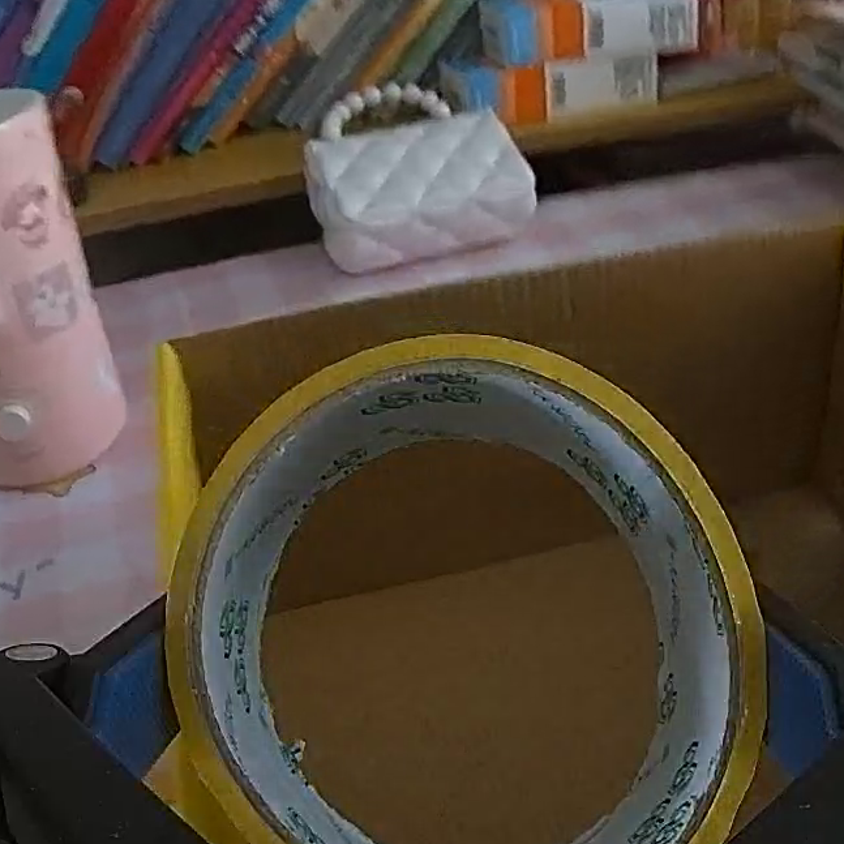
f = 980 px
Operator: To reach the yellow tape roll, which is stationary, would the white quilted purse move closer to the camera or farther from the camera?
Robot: closer
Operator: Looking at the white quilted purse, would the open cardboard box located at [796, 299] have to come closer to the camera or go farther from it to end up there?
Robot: farther
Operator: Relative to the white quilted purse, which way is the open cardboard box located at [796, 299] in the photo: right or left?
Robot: right
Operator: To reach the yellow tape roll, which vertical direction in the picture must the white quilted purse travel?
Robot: down
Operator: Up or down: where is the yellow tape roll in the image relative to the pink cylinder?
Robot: down
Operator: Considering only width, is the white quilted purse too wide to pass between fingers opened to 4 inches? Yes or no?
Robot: yes
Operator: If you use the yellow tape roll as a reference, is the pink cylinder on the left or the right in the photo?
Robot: left
